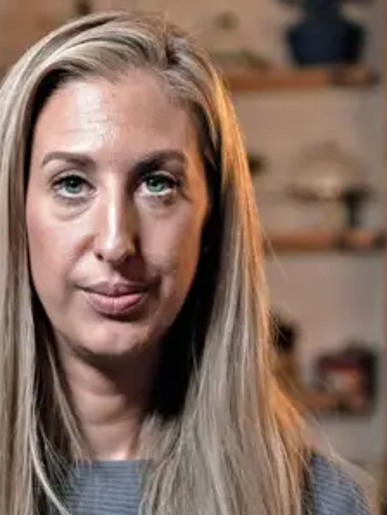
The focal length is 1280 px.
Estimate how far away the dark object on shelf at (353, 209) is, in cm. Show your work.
Endpoints: (365, 185), (348, 228)
Real size ≈ 12.2 cm
Size in the image = √((365 − 348)² + (228 − 185)²) = 46 px
Depth = focal length × real size ÷ size in the image = 1280 × 12.2 ÷ 46 = 339.5 cm
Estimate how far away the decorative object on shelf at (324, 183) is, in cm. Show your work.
Endpoints: (296, 160), (368, 199)
Real size ≈ 21.6 cm
Size in the image = √((368 − 296)² + (199 − 160)²) = 82 px
Depth = focal length × real size ÷ size in the image = 1280 × 21.6 ÷ 82 = 337.2 cm
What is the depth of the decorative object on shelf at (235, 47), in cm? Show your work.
Endpoints: (219, 13), (261, 69)
Real size ≈ 18.9 cm
Size in the image = √((261 − 219)² + (69 − 13)²) = 70 px
Depth = focal length × real size ÷ size in the image = 1280 × 18.9 ÷ 70 = 345.6 cm
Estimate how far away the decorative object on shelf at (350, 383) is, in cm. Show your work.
Endpoints: (352, 343), (352, 414)
Real size ≈ 18.7 cm
Size in the image = 414 − 343 = 71 px
Depth = focal length × real size ÷ size in the image = 1280 × 18.7 ÷ 71 = 337.1 cm
